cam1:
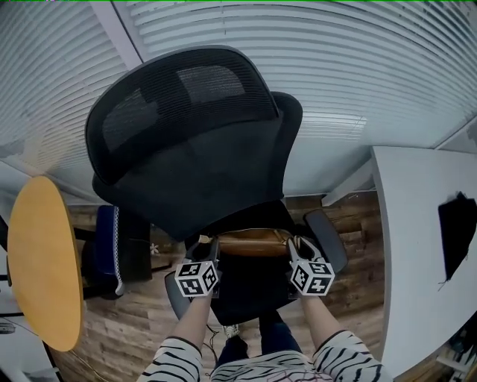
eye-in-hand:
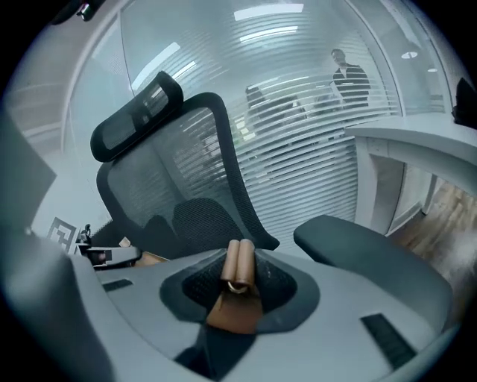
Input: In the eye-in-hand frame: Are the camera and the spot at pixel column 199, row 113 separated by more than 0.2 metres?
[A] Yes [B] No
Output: [A] Yes
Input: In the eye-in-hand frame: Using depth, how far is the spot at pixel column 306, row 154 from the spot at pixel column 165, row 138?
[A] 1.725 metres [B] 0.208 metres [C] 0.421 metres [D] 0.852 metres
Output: [C] 0.421 metres
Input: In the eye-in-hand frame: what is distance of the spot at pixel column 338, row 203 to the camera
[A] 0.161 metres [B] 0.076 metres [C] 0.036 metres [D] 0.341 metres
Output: [D] 0.341 metres
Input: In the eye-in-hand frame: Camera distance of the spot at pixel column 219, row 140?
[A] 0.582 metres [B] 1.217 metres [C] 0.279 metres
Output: [C] 0.279 metres
